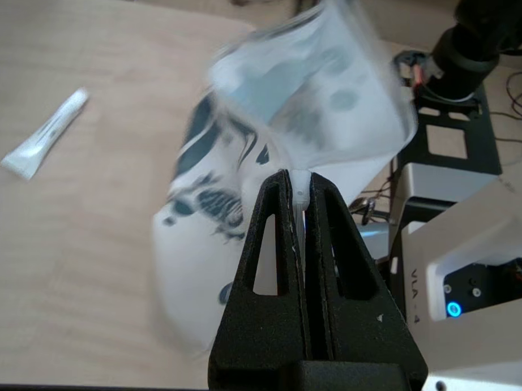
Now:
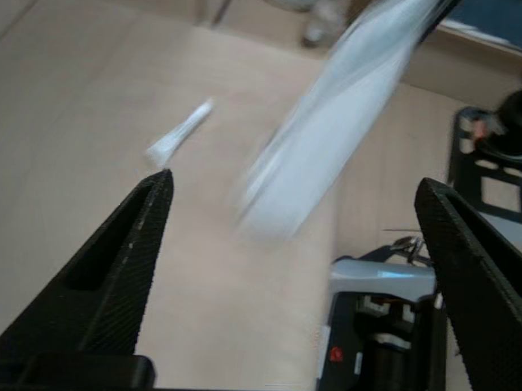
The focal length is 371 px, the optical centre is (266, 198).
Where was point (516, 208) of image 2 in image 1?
[463, 154]
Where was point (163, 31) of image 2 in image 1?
[20, 1]
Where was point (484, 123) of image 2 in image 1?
[421, 67]
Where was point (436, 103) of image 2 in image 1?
[379, 49]
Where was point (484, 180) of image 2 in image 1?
[429, 128]
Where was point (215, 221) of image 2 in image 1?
[108, 236]
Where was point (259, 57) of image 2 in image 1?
[147, 21]
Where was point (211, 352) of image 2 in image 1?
out of view
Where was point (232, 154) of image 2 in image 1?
[123, 148]
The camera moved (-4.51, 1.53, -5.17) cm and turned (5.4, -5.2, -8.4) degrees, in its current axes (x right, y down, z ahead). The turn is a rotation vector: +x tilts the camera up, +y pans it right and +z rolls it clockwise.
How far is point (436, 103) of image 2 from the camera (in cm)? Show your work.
In image 1: (379, 49)
Lens distortion: small
Corrected for the turn = (379, 49) rotated by (-5.4, 5.2, 8.4) degrees = (431, 104)
Shift in x = 431 − 436 = -5 px, too small to triangulate
Depth ≈ 151.7 cm
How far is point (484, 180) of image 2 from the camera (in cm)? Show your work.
In image 1: (429, 128)
Lens distortion: small
Corrected for the turn = (429, 128) rotated by (-5.4, 5.2, 8.4) degrees = (475, 189)
Shift in x = 475 − 484 = -9 px, too small to triangulate
Depth ≈ 57.2 cm
